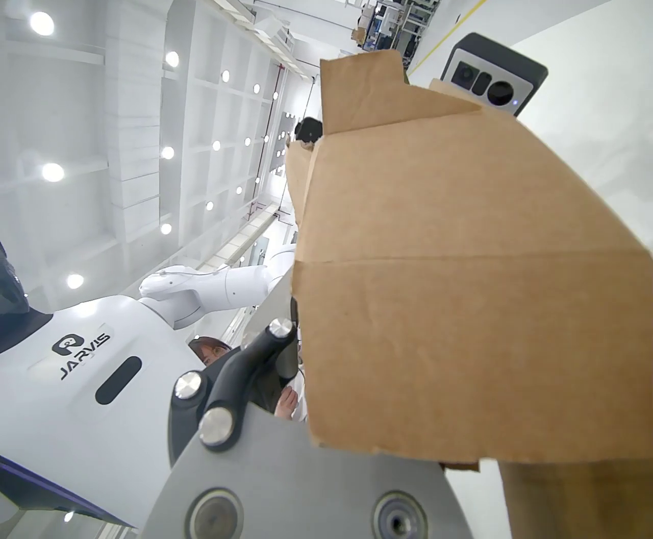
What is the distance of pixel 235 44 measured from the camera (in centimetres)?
447.0

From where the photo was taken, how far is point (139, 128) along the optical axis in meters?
3.641

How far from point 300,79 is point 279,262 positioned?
22.502ft

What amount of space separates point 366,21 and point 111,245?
537.3 cm

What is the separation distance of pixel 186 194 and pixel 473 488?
5.597m

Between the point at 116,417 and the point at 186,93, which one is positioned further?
the point at 186,93

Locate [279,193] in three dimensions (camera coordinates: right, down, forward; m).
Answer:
(-1.184, -1.746, 6.457)

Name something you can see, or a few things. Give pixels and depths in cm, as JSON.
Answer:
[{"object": "cardboard wall", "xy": [449, 305], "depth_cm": 5.6}]

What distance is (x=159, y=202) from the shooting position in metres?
4.367

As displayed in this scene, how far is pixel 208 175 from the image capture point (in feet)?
16.732

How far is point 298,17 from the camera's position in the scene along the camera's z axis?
3.870 m

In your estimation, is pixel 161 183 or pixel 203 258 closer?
pixel 161 183

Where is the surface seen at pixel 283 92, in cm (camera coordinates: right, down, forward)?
(-101.2, -415.9, 592.9)

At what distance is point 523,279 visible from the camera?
0.053m

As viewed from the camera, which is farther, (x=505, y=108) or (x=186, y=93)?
(x=186, y=93)

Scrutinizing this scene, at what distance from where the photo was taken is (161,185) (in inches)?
172.80

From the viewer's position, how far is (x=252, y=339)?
3.28 inches

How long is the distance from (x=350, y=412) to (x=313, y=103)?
22.458ft
